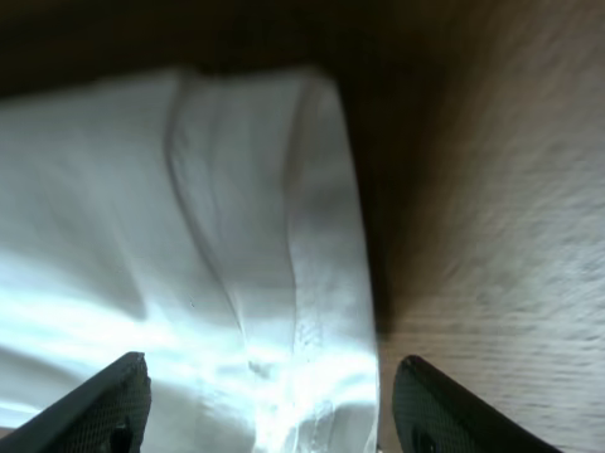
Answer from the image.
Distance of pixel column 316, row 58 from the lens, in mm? Pixel column 316, row 58 lies at roughly 83 millimetres from the camera.
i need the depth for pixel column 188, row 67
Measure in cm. Pixel column 188, row 67 is at a depth of 8.6 centimetres.
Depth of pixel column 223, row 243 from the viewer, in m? Pixel column 223, row 243 has a depth from the camera of 0.101 metres.
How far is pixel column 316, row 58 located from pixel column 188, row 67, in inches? The vector from pixel column 316, row 58 to pixel column 188, row 67 has a length of 1.1 inches.
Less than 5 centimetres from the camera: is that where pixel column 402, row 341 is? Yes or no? No
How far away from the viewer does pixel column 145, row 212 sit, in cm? Relative to the camera, pixel column 145, row 212 sits at a depth of 10.2 centimetres.
